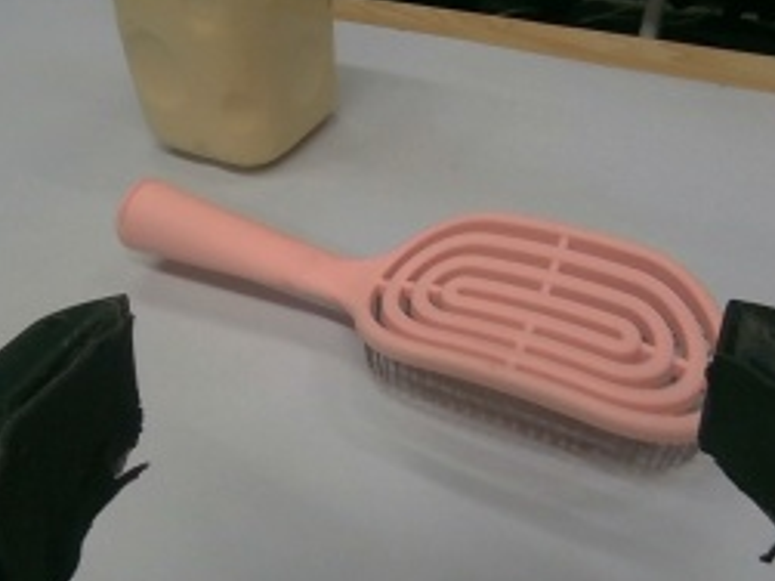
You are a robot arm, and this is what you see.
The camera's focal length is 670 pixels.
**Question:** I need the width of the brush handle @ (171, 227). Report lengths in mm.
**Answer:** 22 mm

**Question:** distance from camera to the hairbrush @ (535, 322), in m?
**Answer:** 0.203 m

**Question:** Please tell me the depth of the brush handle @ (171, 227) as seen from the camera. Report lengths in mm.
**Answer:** 257 mm

